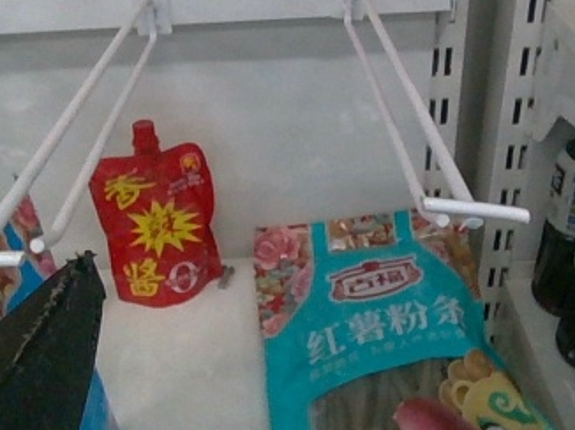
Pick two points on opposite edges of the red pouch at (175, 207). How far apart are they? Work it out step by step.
Real span ≈ 9.3 cm
Endpoints: (103, 226), (214, 197)
Span in the image = √((214 − 103)² + (226 − 197)²) = 115 px
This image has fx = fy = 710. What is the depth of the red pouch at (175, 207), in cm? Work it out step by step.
Distance from the camera = focal length × real span / span in the image = 710 × 9.3 / 115 = 57.4 cm
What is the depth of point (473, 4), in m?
0.61
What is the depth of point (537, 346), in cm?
64.5
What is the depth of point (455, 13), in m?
0.59
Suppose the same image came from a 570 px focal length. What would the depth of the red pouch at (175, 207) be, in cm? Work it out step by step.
Distance from the camera = focal length × real span / span in the image = 570 × 9.3 / 115 = 46.1 cm
